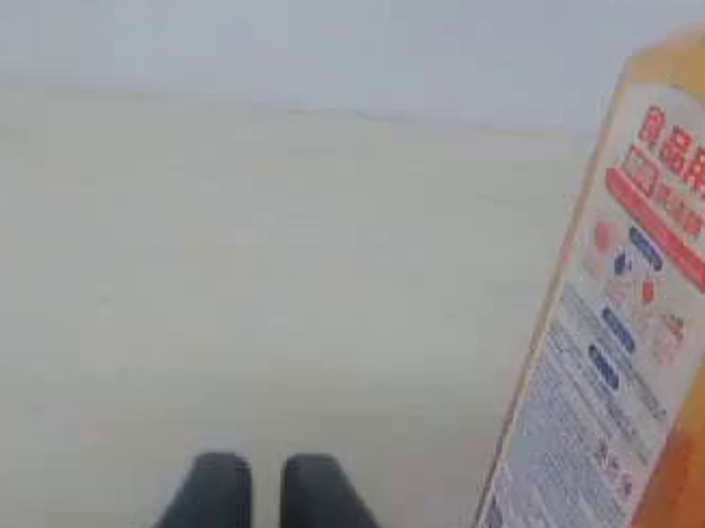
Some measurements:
**Which is the more faraway one, pixel 516,240 or pixel 313,360? Answer in a sentence.**
When pixel 516,240 and pixel 313,360 are compared by camera distance, the farther is pixel 516,240.

**Pixel 89,445 is how far from the camera? Answer in centimeters. Answer in a sentence.**
The z-distance from the camera to pixel 89,445 is 38.0 cm.

**what is the distance from camera to pixel 285,132 minus the distance to pixel 11,350
Answer in centimeters. Answer in a sentence.**
The distance from the camera to pixel 285,132 minus the distance to pixel 11,350 comes out to 22.0 cm.

